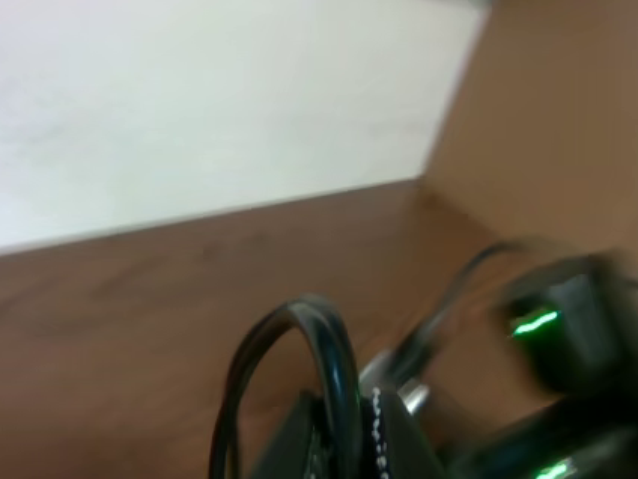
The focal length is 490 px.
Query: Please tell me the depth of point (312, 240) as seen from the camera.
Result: The z-distance from the camera to point (312, 240) is 74.5 cm.
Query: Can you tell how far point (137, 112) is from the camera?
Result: In this image, the depth of point (137, 112) is roughly 58.3 cm.
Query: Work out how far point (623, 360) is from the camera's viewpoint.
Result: The estimated depth of point (623, 360) from the camera is 22.2 cm.
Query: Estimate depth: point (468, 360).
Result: From where the picture was taken, point (468, 360) is about 60.8 cm away.
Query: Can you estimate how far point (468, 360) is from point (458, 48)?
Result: From point (458, 48) to point (468, 360) it is 57.9 cm.
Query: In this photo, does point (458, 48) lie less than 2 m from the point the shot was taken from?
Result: Yep
